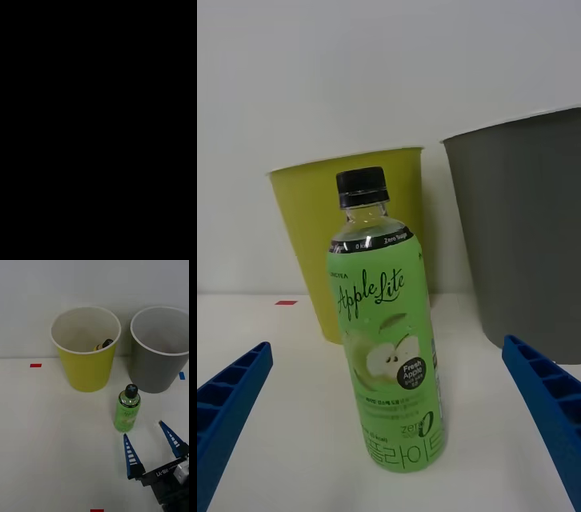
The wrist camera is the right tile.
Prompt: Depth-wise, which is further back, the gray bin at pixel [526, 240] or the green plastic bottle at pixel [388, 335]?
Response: the gray bin

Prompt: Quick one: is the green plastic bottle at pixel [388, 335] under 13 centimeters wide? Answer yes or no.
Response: yes

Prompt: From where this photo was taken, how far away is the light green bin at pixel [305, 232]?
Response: 35.7 centimeters

